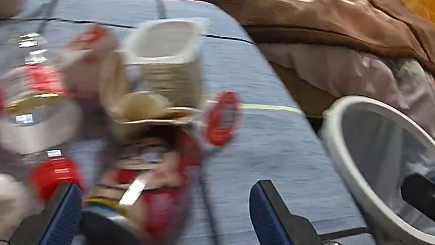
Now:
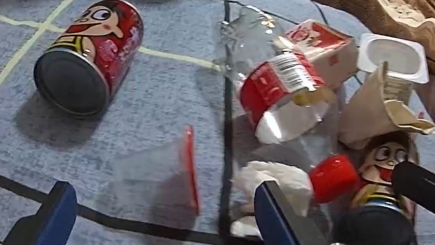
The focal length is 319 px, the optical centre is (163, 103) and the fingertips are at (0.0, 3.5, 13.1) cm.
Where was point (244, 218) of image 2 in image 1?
out of view
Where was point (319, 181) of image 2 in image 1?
[34, 187]
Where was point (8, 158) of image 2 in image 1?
out of view
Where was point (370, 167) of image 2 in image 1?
[108, 168]
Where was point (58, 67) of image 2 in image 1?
out of view
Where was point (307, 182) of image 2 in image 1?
[14, 189]
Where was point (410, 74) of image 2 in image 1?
[168, 56]
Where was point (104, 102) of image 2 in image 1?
out of view
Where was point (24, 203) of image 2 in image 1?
out of view
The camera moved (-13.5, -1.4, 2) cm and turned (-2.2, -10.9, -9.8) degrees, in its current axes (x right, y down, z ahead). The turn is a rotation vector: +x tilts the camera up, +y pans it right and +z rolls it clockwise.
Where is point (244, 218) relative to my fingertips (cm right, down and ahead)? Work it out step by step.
Same point in image 1: out of view, so can't triangulate
Estimated depth ≈ 15.1 cm
Right of the camera ≈ 4.1 cm
Down from the camera ≈ 5.9 cm
Offset = (right, down, depth) - fingertips = (4.1, 5.9, 15.1) - (0.0, 3.5, 13.1) = (4.1, 2.4, 2.0) cm
Would closing now pinch that exact spot? no
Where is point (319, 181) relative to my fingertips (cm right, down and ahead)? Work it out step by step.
Same point in image 1: (34, 187)
Lens distortion: too large to triangulate
Estimated depth ≈ 16.2 cm
Right of the camera ≈ 8.8 cm
Down from the camera ≈ 4.4 cm
Offset = (right, down, depth) - fingertips = (8.8, 4.4, 16.2) - (0.0, 3.5, 13.1) = (8.8, 0.9, 3.1) cm
Would closing now pinch that exact spot? no
